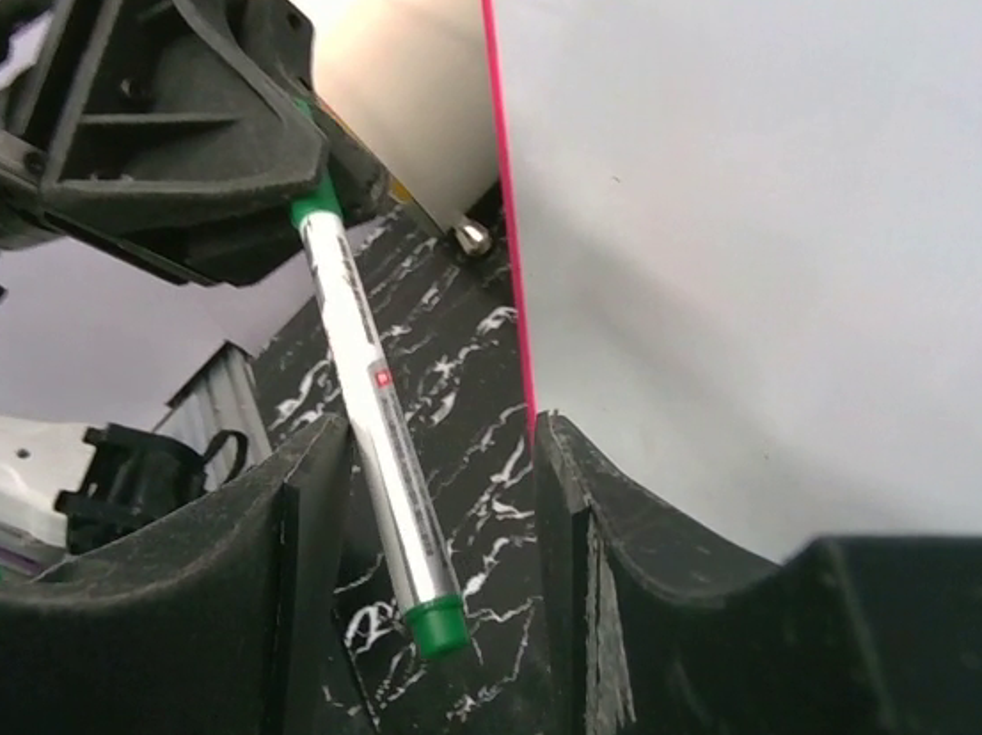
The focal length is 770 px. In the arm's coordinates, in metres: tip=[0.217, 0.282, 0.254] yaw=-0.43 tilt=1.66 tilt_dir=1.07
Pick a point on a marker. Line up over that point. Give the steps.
Marker: pixel (428, 593)
Where the gripper would land: (438, 431)
Offset right in the image: about -0.002 m
Offset up in the image: about -0.033 m
Image right, in the arm's axes = (cos(yaw), sin(yaw)) = (cos(-0.43), sin(-0.43)) = (0.909, -0.417)
Image up, in the arm's axes = (-sin(yaw), cos(yaw)) = (0.417, 0.909)
Move = offset right * image right + offset up * image up = -0.002 * (0.909, -0.417) + (-0.033) * (0.417, 0.909) = (-0.016, -0.029) m
Target = tip + move = (0.217, 0.282) + (-0.016, -0.029) = (0.201, 0.253) m
Length of the move = sqrt((-0.016)^2 + (-0.029)^2) = 0.033 m
Lined up to begin with (within 0.02 m)? 0.033 >= 0.02, so no
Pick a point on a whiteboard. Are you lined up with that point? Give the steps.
Whiteboard: pixel (867, 114)
Where the gripper would land: (438, 431)
Offset right in the image: about 0.101 m
Offset up in the image: about 0.087 m
Image right, in the arm's axes = (cos(yaw), sin(yaw)) = (cos(-0.43), sin(-0.43)) = (0.909, -0.417)
Image up, in the arm's axes = (-sin(yaw), cos(yaw)) = (0.417, 0.909)
Move = offset right * image right + offset up * image up = 0.101 * (0.909, -0.417) + 0.087 * (0.417, 0.909) = (0.128, 0.037) m
Target = tip + move = (0.217, 0.282) + (0.128, 0.037) = (0.345, 0.319) m
Length of the move = sqrt(0.128^2 + 0.037^2) = 0.133 m
Lined up (within 0.02 m)? 0.133 >= 0.02, so no
